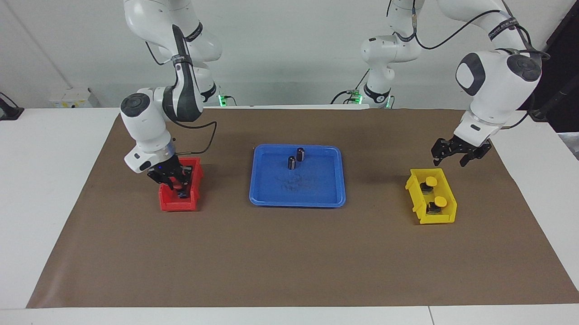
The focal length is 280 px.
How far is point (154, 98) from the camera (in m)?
0.72
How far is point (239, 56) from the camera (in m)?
1.73
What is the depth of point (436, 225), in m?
0.92
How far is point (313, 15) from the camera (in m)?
1.53
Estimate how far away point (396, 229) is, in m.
0.92
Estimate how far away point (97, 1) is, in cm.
143.0
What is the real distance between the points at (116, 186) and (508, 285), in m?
1.32
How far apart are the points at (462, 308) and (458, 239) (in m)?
0.21
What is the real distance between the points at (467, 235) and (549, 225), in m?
0.30
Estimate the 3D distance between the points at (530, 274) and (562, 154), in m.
0.61
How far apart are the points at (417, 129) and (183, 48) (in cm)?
95.2
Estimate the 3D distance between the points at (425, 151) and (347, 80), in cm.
96.0
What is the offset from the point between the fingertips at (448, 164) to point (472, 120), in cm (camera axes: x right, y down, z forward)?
-4.3, -10.7, -17.7
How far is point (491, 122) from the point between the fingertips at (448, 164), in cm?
22.3
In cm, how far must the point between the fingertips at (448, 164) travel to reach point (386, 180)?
23.0
